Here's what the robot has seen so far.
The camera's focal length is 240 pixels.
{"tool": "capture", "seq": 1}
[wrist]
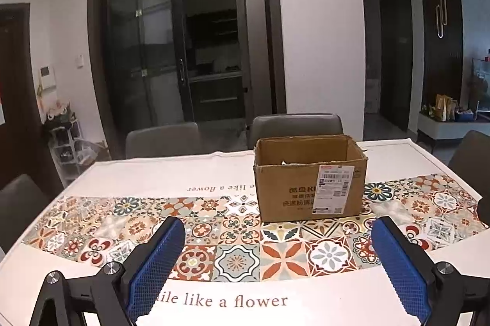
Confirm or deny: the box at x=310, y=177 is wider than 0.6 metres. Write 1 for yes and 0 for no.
0
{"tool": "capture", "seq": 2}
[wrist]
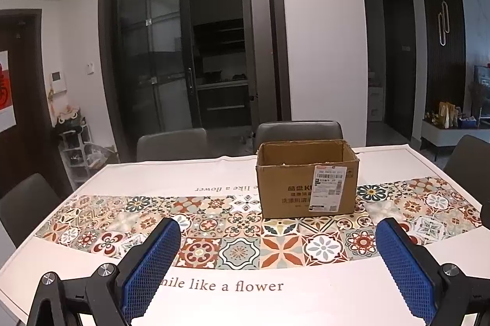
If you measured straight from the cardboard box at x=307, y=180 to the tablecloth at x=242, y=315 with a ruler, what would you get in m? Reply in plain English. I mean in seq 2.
approx 0.317 metres
